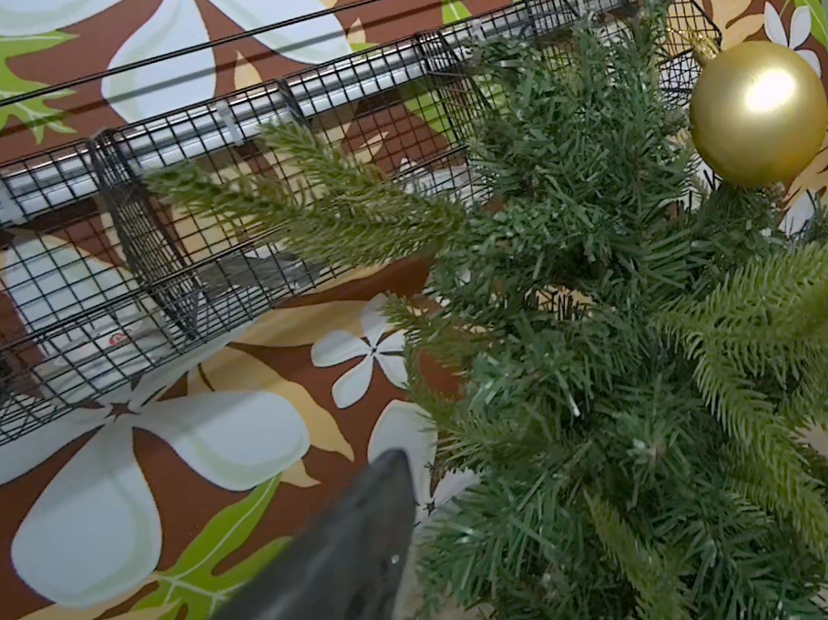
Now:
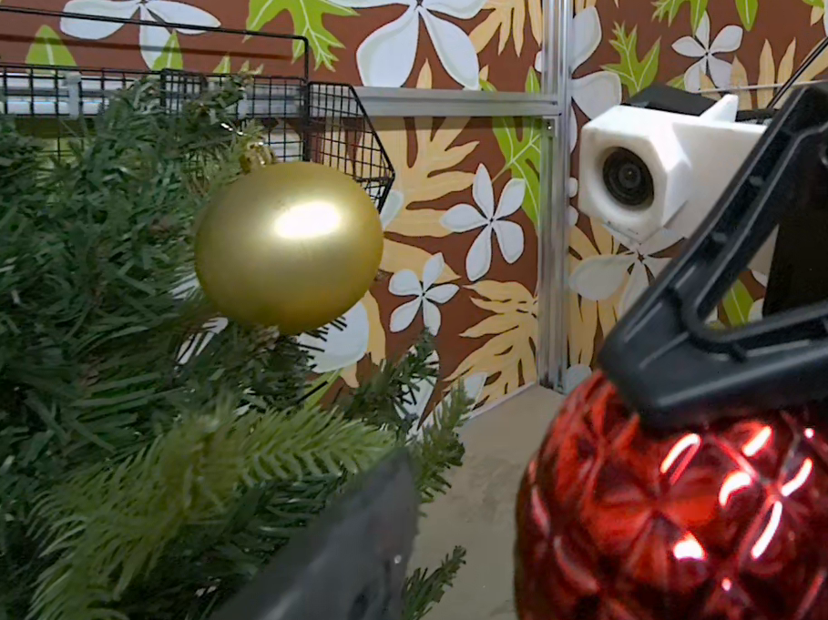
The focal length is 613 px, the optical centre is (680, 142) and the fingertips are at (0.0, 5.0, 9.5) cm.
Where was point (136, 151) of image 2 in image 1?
[613, 68]
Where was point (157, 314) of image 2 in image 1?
[678, 187]
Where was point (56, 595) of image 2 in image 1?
[714, 382]
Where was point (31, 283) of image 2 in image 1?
[602, 181]
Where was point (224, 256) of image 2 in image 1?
[722, 132]
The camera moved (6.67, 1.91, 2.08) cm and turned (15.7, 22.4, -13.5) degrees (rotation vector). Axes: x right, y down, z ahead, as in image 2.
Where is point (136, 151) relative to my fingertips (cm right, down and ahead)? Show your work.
In image 1: (613, 68)
Lens distortion: small
Corrected for the turn = (613, 68) rotated by (-15.7, -22.4, 13.5) degrees = (348, 192)
Parallax in x = 348 - 136 = 212 px
Pixels from centre = 348 - 680 = -332 px
Depth = (focal length * move right - pixels from centre * move ahead) / parallax = (613 * 6.67 - (-332) * 2.08) / 212 = (4088.71 - (-690.56)) / 212 = 4779.27 / 212 = 22.5 cm
Right of the camera = (x - centre x) * depth / focal length = (136 - 680) * 22.5 / 613 = -20.0 cm
Down from the camera = (y - centre y) * depth / focal length = (151 - 142) * 22.5 / 613 = 0.3 cm
Offset = (right, down, depth) - fingertips = (-20.0, 0.3, 22.5) - (0.0, 5.0, 9.5) = (-20.0, -4.7, 13.0) cm
Between the fingers? no
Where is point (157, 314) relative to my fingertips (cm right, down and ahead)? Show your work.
In image 1: (678, 187)
Lens distortion: small
Corrected for the turn = (678, 187) rotated by (-15.7, -22.4, 13.5) degrees = (382, 343)
Parallax in x = 382 - 157 = 225 px
Pixels from centre = 382 - 680 = -298 px
Depth = (focal length * move right - pixels from centre * move ahead) / parallax = (613 * 6.67 - (-298) * 2.08) / 225 = (4088.71 - (-619.84)) / 225 = 4708.55 / 225 = 20.9 cm
Right of the camera ~ -17.9 cm
Down from the camera ~ 5.5 cm
Offset = (right, down, depth) - fingertips = (-17.9, 5.5, 20.9) - (0.0, 5.0, 9.5) = (-17.9, 0.5, 11.4) cm
Between the fingers? no
